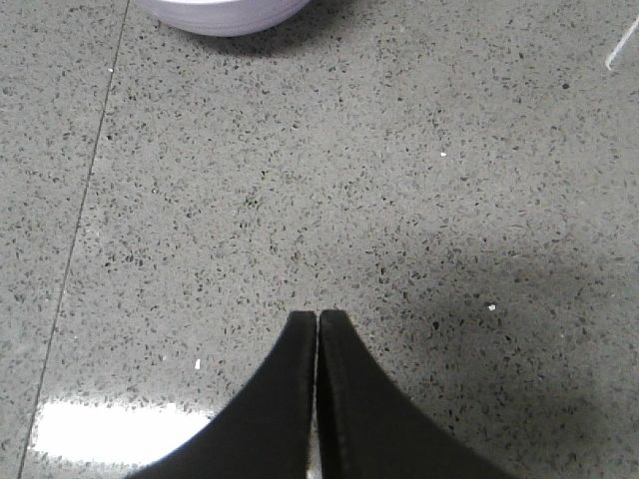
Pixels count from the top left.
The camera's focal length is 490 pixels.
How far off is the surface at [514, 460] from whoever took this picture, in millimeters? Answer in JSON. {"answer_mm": 204}
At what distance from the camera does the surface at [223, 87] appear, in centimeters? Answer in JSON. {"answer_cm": 26.2}
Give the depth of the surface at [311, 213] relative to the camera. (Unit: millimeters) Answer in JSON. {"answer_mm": 239}
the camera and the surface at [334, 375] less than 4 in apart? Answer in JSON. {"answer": true}
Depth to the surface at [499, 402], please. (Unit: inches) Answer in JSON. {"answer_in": 8.3}
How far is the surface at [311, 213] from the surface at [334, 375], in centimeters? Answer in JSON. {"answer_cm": 15.6}
